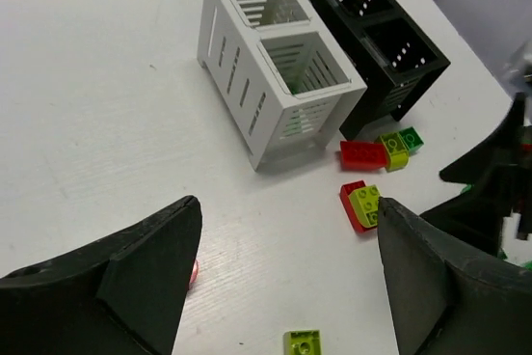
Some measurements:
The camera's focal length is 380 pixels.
The slatted white box at (x=253, y=29) is out of line with the gripper, and to fix that it must be moved in the image to the right.
The slatted white box at (x=253, y=29) is the target; the vertical direction the green brick at (x=303, y=344) needs to travel in the image is up.
